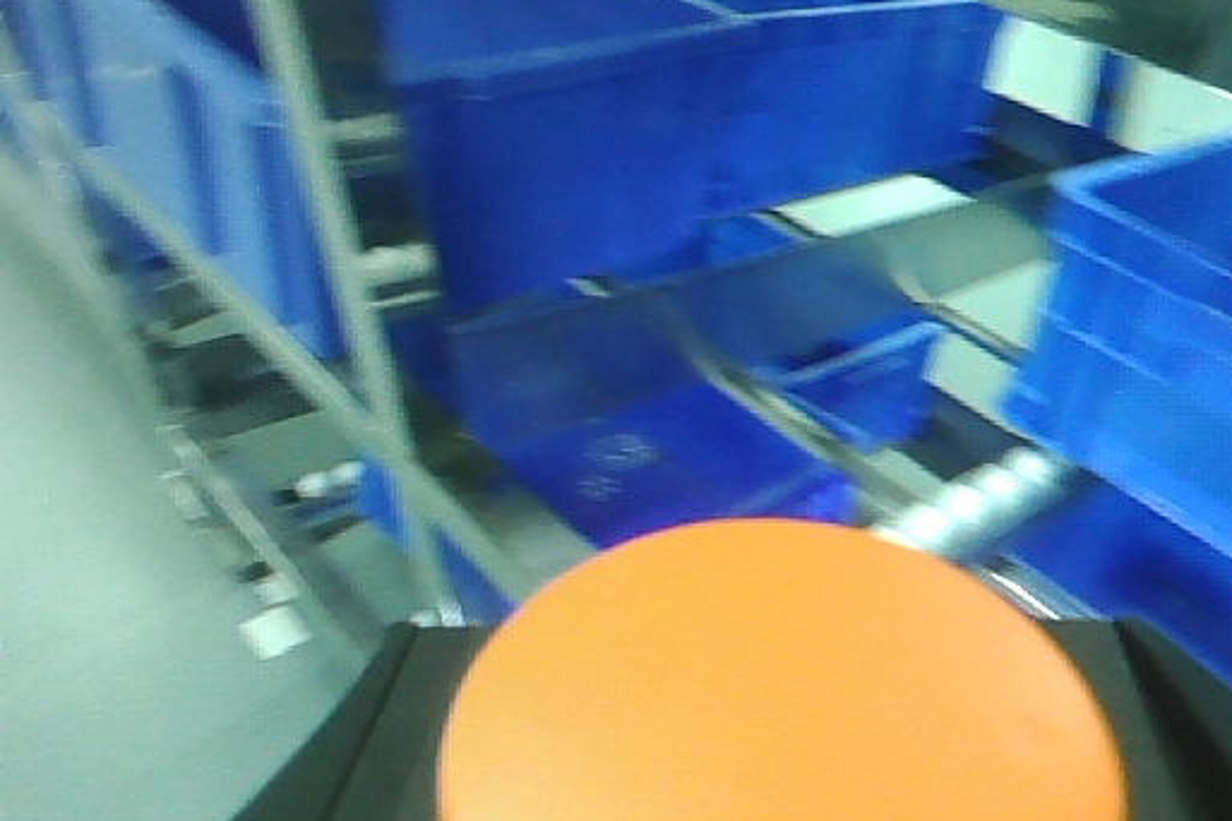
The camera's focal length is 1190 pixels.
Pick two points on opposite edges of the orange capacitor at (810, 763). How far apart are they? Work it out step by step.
Physical span ≈ 5.1 cm
Endpoints: (443, 763), (1117, 763)
Span in the image = 1117 − 443 = 674 px
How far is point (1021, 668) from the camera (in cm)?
9.1
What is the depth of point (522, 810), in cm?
8.1
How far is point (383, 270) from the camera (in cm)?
63.3
